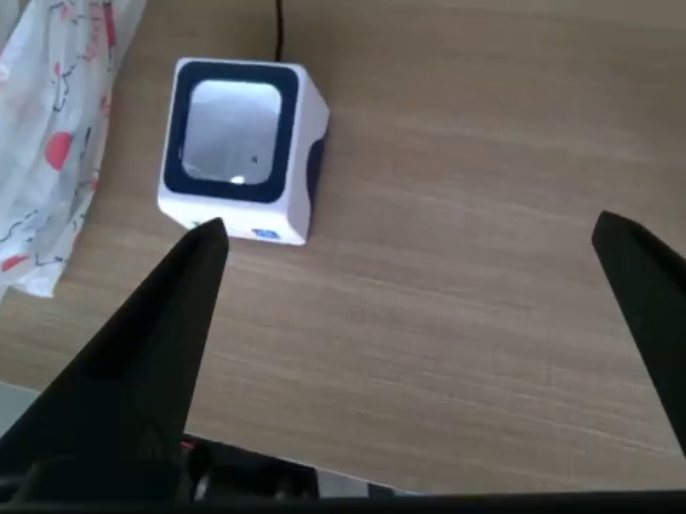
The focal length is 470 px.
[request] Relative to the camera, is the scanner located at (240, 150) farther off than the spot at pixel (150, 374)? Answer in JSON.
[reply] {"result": true}
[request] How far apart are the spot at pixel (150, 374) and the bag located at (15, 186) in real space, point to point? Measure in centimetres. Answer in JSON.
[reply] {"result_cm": 32.0}
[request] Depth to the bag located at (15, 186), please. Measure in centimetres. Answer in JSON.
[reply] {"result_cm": 33.1}
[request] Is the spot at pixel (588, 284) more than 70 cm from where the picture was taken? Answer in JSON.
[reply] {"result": false}
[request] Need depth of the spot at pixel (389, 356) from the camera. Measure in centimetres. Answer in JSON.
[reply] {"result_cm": 33.7}
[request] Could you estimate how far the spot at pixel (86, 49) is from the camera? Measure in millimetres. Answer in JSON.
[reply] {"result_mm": 347}
